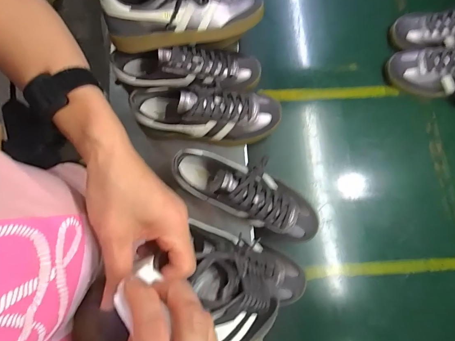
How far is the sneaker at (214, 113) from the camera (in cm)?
53.3
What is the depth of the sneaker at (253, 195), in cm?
49.8
